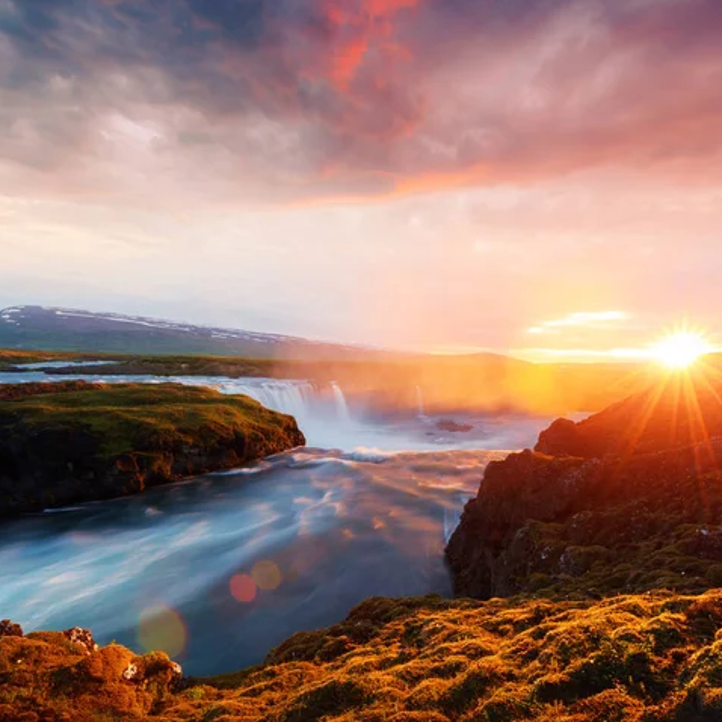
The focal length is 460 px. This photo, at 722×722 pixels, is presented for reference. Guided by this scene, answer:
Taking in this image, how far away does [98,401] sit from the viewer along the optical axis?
58.1 m

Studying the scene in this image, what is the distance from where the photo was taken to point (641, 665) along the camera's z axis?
306 inches

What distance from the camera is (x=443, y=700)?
8.33 meters

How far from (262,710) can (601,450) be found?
24.2 m

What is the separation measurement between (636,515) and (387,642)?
36.0 ft

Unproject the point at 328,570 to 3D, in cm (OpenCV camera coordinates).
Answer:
(-198, 1363, 3026)

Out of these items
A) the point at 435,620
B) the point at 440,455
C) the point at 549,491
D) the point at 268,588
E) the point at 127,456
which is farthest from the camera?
the point at 440,455

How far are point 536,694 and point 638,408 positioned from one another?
25.5 m

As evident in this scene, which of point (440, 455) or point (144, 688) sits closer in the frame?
point (144, 688)

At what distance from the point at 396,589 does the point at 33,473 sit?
35.3 m

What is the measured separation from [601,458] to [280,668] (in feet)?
57.0

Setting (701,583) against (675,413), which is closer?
(701,583)

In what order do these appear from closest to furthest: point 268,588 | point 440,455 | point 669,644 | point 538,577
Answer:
point 669,644, point 538,577, point 268,588, point 440,455

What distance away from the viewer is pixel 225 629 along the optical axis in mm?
24654

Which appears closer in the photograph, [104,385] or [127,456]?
[127,456]

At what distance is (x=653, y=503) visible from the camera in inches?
696

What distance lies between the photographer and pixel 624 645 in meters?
8.34

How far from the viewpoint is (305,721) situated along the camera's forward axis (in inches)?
340

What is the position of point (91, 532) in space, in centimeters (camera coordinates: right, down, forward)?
(-2090, 1348, 3789)

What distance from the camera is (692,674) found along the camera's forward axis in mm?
6986

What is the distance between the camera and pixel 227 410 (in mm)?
62826

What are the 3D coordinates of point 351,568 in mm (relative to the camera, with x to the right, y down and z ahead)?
(-520, 13572, 30245)

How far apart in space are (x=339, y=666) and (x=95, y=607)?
72.0 feet
